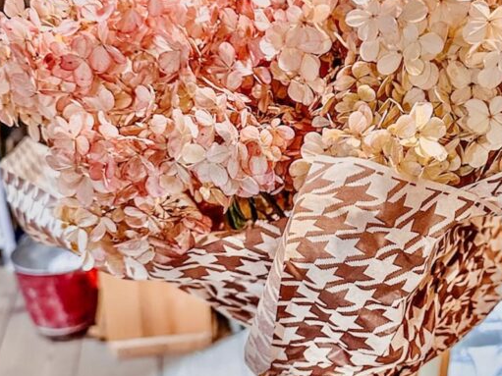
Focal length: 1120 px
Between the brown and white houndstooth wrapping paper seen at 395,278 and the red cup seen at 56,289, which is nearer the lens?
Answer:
The brown and white houndstooth wrapping paper
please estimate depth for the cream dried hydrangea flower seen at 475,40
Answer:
Approximately 0.687 metres
